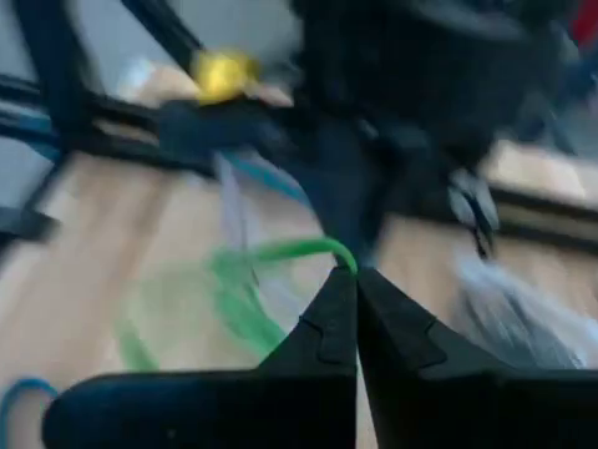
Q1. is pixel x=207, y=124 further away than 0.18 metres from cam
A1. No

